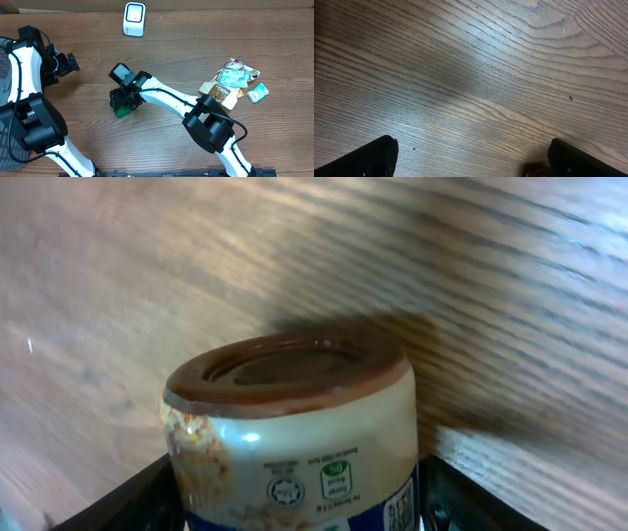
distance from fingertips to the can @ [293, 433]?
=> 0.04 m.
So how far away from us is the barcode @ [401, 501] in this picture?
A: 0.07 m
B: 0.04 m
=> A
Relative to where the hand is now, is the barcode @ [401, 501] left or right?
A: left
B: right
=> B
